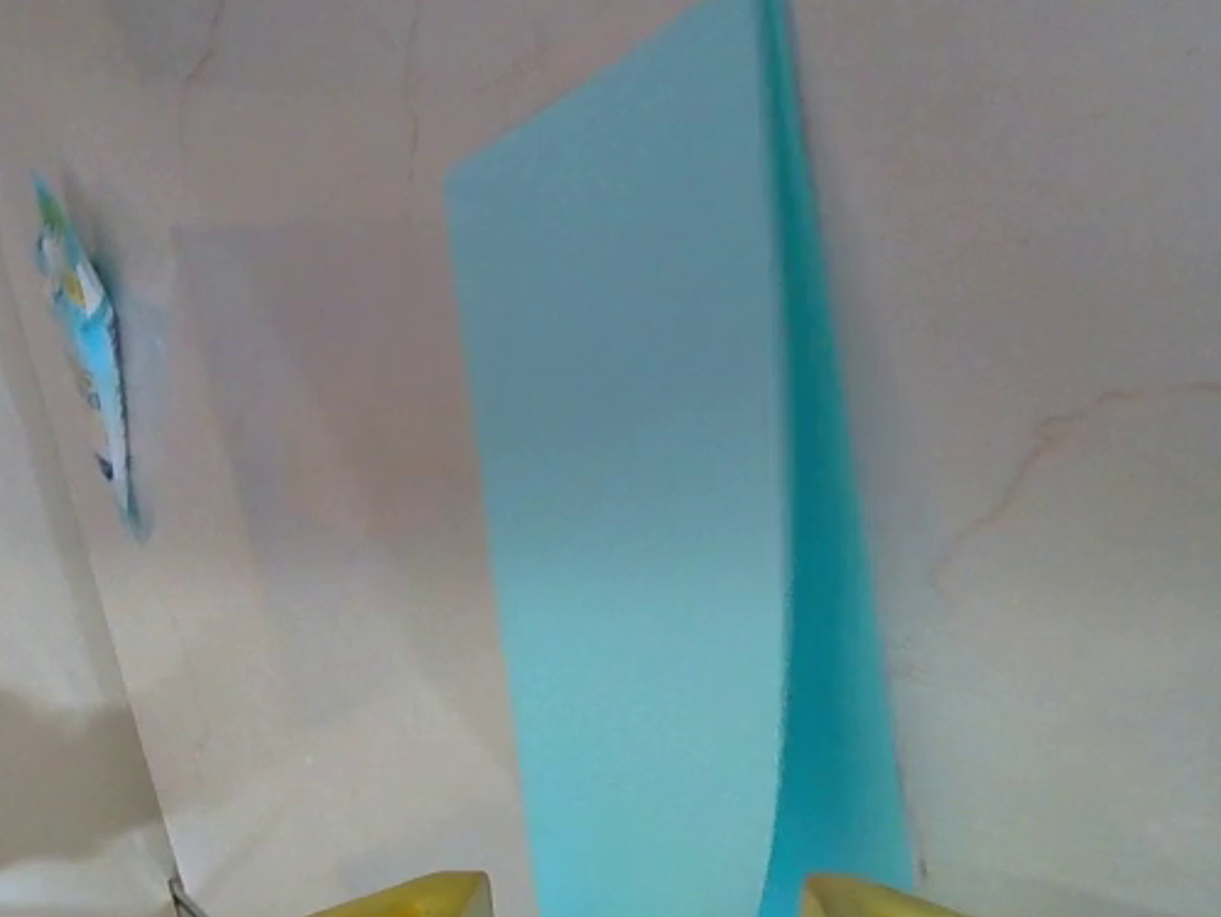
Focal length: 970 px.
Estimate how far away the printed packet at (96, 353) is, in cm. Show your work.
True size ~ 14.0 cm
Opposite edges: (44, 180), (131, 467)
Size in pixels = sqrt((131 - 44)**2 + (467 - 180)**2) = 300 px
Distance from the camera = focal length * true size / size in pixels = 970 * 14.0 / 300 = 45.3 cm
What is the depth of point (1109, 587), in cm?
12.3
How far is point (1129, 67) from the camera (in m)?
0.106
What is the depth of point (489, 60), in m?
0.191
